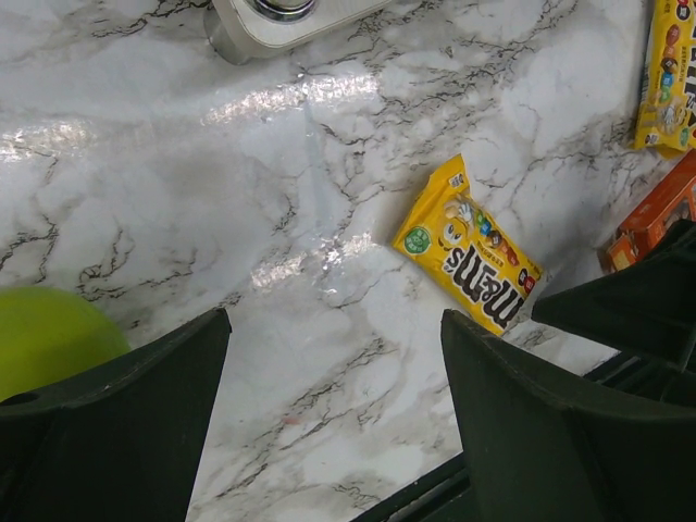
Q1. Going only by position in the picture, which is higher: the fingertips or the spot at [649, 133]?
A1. The spot at [649, 133] is higher in the picture.

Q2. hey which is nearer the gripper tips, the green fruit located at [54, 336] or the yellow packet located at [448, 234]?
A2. Between the green fruit located at [54, 336] and the yellow packet located at [448, 234], the end effector is closest to the green fruit.

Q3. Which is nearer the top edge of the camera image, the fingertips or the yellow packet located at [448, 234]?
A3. The yellow packet located at [448, 234] is closer to the top edge than the fingertips.

